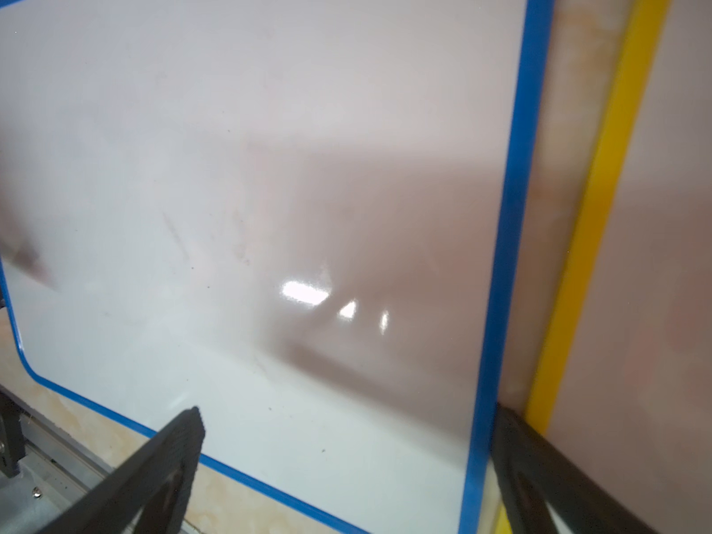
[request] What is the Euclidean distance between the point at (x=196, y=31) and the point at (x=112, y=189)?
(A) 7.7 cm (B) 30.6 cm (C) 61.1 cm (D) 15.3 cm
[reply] (A) 7.7 cm
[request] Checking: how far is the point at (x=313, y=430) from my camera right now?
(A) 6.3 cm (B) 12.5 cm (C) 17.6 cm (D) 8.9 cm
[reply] (B) 12.5 cm
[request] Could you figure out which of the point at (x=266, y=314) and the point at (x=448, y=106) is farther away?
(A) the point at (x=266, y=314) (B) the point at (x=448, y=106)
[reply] (A) the point at (x=266, y=314)
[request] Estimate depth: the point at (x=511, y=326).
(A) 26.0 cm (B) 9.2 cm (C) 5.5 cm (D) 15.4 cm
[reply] (B) 9.2 cm
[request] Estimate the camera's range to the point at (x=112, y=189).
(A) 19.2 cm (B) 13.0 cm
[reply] (B) 13.0 cm
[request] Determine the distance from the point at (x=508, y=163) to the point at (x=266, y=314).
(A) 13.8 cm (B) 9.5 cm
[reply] (B) 9.5 cm
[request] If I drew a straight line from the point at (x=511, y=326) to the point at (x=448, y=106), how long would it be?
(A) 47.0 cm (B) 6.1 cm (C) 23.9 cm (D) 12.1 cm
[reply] (B) 6.1 cm
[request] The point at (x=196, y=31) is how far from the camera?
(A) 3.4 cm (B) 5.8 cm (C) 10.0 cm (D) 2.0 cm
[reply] (C) 10.0 cm
